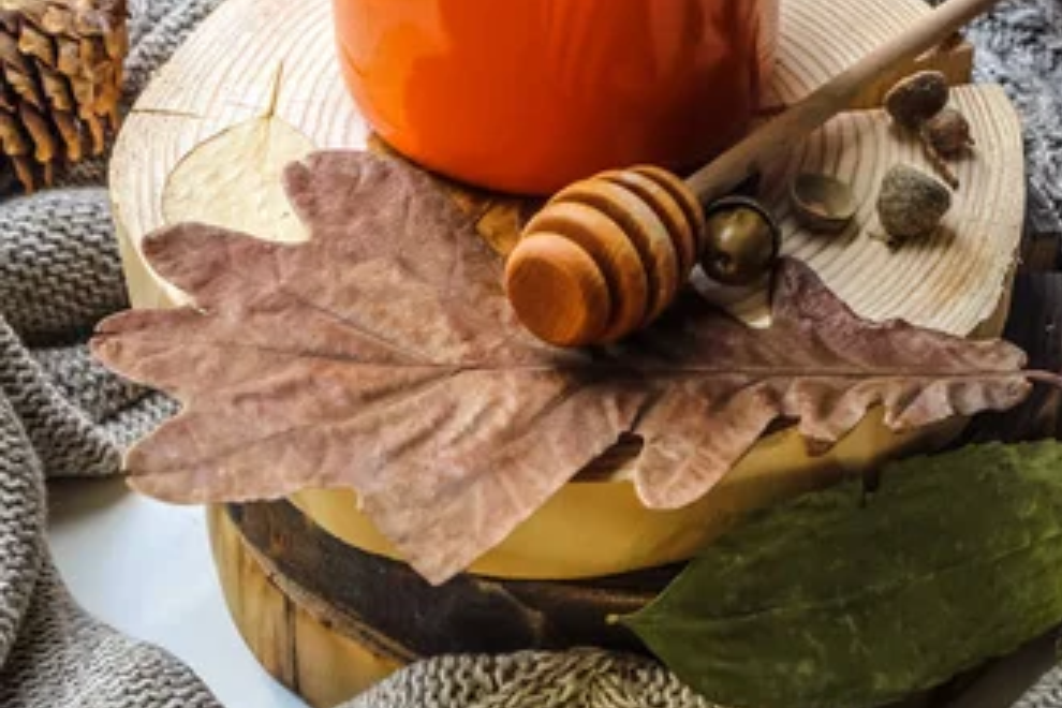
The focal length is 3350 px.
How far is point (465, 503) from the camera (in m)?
0.520
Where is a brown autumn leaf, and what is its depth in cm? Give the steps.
Position in the image: (474, 378)
Edge pixels: (94, 345), (1021, 397)
Size in pixels = sqrt((1021 - 94)^2 + (397 - 345)^2) = 928 px
Actual size: about 15.0 cm
Depth = focal length * actual size / size in pixels = 3350 * 15.0 / 928 = 54.1 cm
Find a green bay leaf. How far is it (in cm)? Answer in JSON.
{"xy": [905, 571], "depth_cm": 54.6}
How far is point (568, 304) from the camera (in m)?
0.530
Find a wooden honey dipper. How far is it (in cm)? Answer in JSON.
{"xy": [661, 210], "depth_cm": 53.5}
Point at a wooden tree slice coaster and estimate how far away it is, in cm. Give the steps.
Position in the image: (600, 516)
Edge pixels: (130, 284), (1018, 246)
Size in pixels = sqrt((1018 - 130)^2 + (284 - 246)^2) = 889 px
Actual size: about 15.5 cm
Depth = focal length * actual size / size in pixels = 3350 * 15.5 / 889 = 58.4 cm
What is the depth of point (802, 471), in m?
0.547
